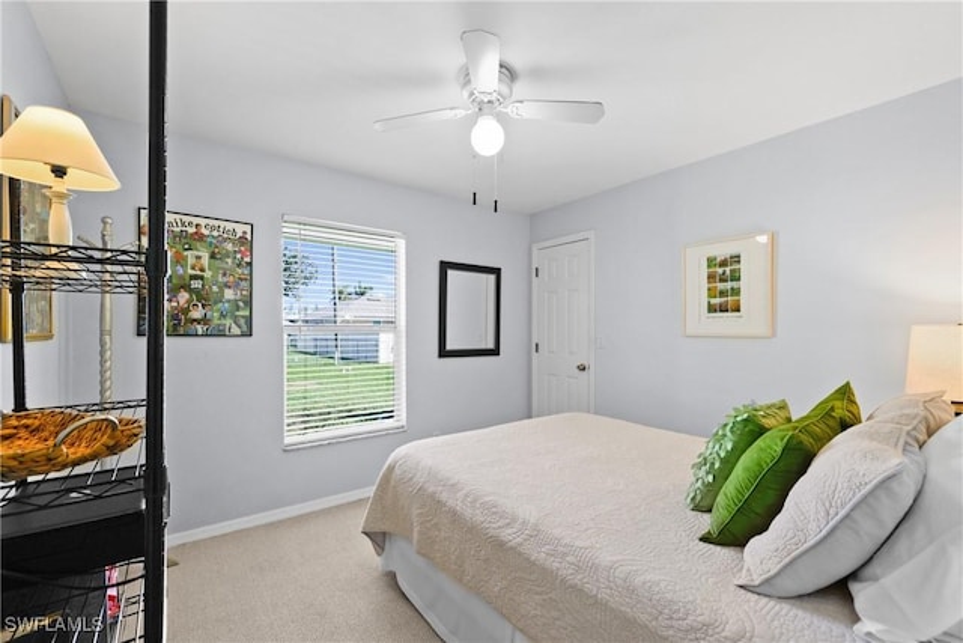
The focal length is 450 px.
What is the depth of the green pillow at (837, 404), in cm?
158.2
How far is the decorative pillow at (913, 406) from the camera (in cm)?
147.1
